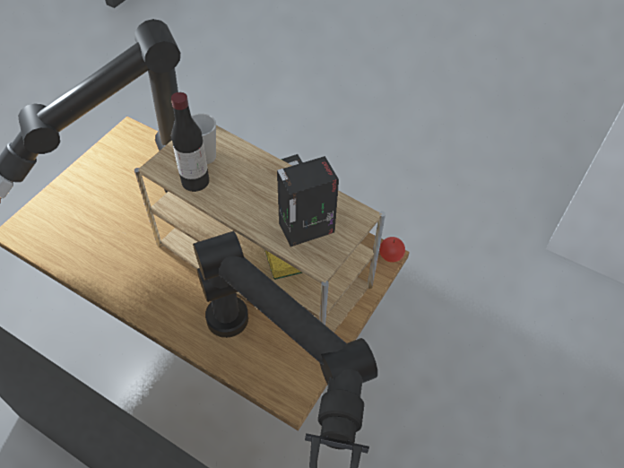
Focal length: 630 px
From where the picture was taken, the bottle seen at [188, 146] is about 1.21 meters away.
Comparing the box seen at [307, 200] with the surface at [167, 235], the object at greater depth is the surface at [167, 235].
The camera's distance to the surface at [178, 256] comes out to 1.55 meters.
